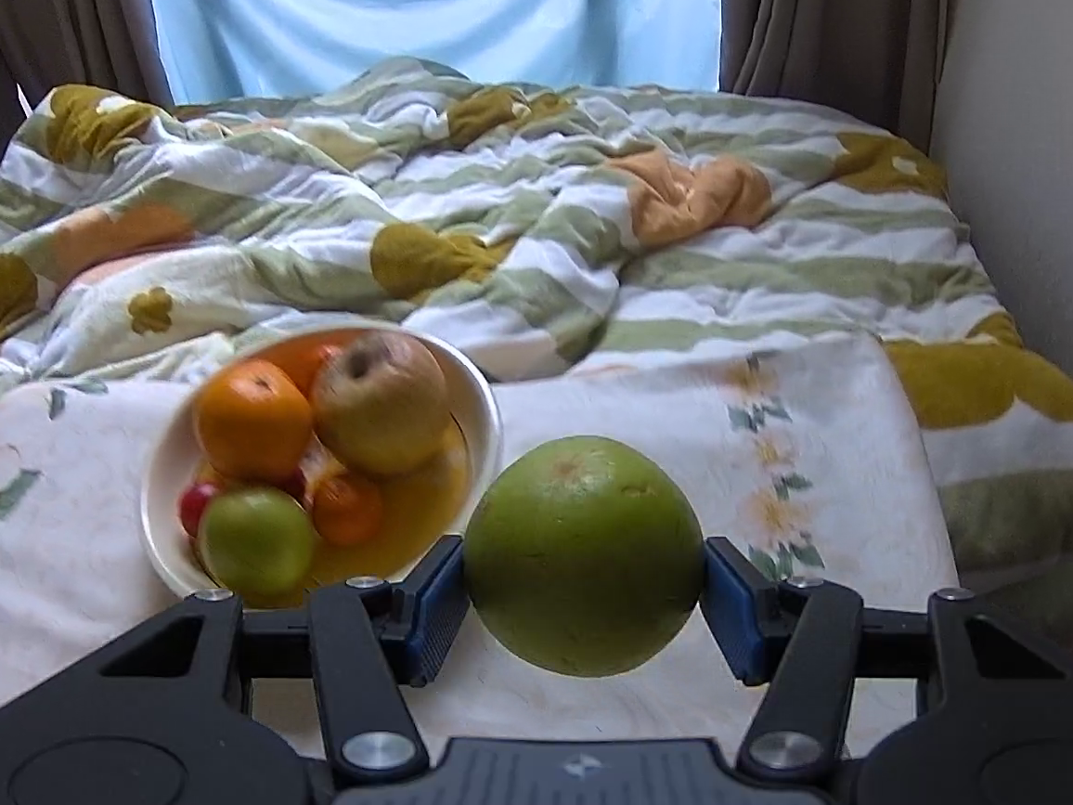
If the brownish apple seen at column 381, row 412 stays put and the round green fruit seen at column 582, row 554 is nudged sideways toward it, is the round green fruit seen at column 582, row 554 nudged left or right? Format: JSON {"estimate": "left"}
If this photo were flipped top-to-bottom, would the brownish apple be to the left or right of the round green fruit seen at column 582, row 554? Format: JSON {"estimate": "left"}
If the gripper always grabs whichever remaining object is closest to the camera, would it grab the brownish apple earlier than the round green fruit seen at column 582, row 554? Format: JSON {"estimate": "no"}
With one ping from a sonar on the camera, would it pick up the echo off the brownish apple before the one off the round green fruit seen at column 582, row 554? Format: JSON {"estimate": "no"}
